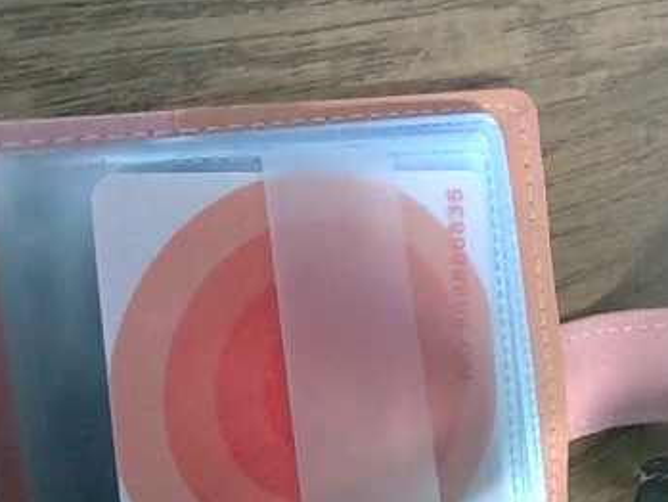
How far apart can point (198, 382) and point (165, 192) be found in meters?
0.022

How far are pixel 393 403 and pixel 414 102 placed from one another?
4.4cm

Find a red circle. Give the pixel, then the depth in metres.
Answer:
[293,410], 0.091 metres

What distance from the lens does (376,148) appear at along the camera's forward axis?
0.325ft

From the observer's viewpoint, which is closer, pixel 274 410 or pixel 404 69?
pixel 274 410

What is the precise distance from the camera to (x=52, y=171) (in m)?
0.089

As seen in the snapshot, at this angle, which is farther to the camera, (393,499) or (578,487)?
(578,487)

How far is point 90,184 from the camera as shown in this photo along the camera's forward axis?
0.090 meters

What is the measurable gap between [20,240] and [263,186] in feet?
0.092

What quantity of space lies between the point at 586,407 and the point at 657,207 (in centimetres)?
4.4

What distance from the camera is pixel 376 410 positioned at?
9.4cm

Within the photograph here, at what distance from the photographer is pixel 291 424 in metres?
0.091

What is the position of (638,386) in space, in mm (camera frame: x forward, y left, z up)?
(119, -50, -22)

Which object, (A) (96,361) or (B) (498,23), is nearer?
(A) (96,361)

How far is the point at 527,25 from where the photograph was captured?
0.125 meters

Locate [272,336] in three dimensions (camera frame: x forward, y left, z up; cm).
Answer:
(9.1, 0.7, -1.0)

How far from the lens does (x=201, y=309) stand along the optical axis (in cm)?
8.8

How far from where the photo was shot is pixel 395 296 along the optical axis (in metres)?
0.095
